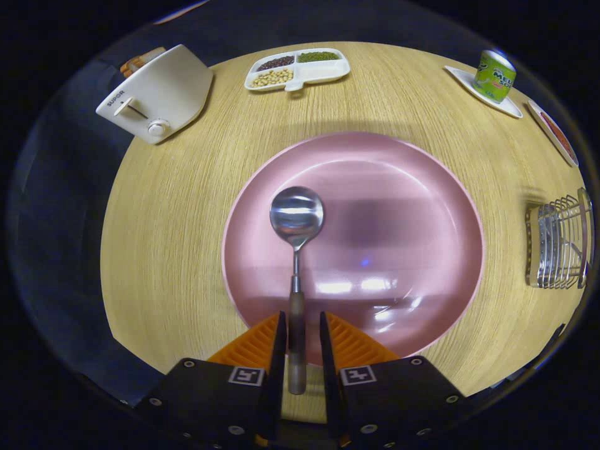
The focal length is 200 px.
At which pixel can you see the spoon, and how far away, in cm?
(296,250), 16.4 cm

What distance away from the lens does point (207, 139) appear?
236mm

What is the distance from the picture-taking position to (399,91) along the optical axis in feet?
0.62

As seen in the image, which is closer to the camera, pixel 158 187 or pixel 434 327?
pixel 434 327

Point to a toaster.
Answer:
[158,94]

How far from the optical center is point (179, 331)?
0.19 m

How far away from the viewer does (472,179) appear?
14.7cm

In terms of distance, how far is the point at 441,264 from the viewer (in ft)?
0.44

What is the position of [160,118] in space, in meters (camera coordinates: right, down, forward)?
(-0.202, -0.180, 0.203)

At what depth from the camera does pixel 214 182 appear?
214mm

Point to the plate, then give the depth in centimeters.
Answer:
[398, 187], 15.7 centimeters

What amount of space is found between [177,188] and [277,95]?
195 mm

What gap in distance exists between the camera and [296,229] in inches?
6.47

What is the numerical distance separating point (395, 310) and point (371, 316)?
21 millimetres

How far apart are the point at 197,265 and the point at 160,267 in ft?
0.23

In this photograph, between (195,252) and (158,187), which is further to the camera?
(158,187)

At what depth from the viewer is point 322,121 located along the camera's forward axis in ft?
0.66

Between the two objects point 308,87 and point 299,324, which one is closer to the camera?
point 299,324

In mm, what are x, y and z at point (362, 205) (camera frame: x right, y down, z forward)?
(51, -19, 163)

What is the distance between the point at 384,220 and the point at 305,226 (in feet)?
0.21

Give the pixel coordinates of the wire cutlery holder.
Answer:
(561, 240)
